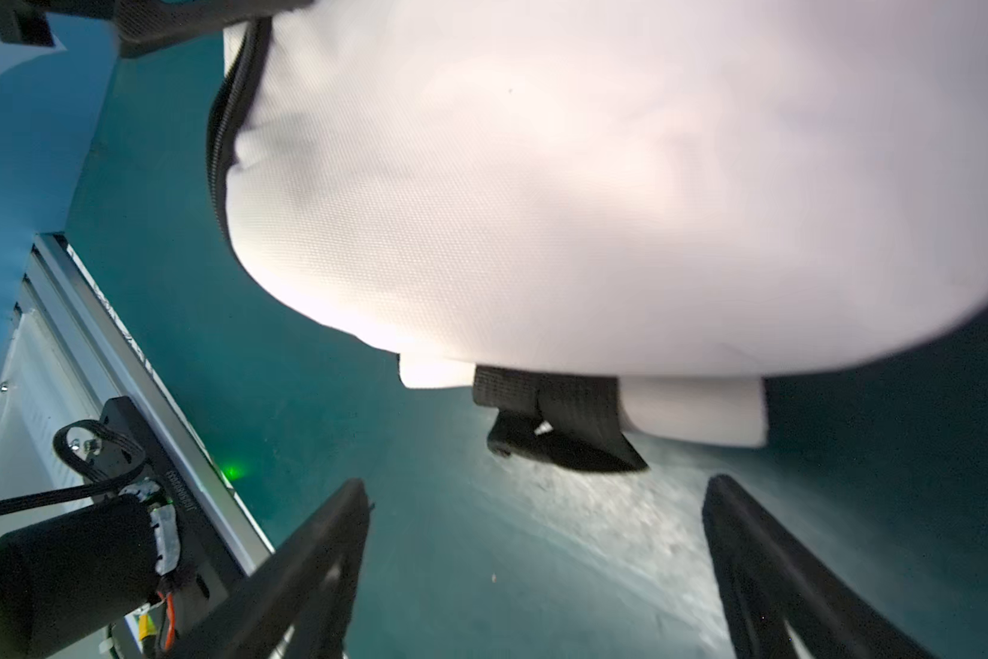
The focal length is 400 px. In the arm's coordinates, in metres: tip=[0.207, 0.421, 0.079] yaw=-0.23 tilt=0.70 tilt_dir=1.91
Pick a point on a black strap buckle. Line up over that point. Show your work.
Black strap buckle: at (555, 422)
Where the gripper would land: (598, 447)
Gap right in the picture ~ -0.003 m
Gap up in the picture ~ 0.015 m
Picture right, in the arm's axes = (cos(yaw), sin(yaw)) = (cos(-0.23), sin(-0.23)) = (0.974, -0.228)
Picture up, in the arm's axes = (-sin(yaw), cos(yaw)) = (0.228, 0.974)
Move = gap right * picture right + gap up * picture up = -0.003 * (0.974, -0.228) + 0.015 * (0.228, 0.974) = (0.000, 0.015) m
Target = tip + move = (0.207, 0.421) + (0.000, 0.015) = (0.207, 0.436) m
Length of the move = sqrt(0.000**2 + 0.015**2) = 0.015 m
Lined up already (within 0.02 m)? 0.015 < 0.02, so yes
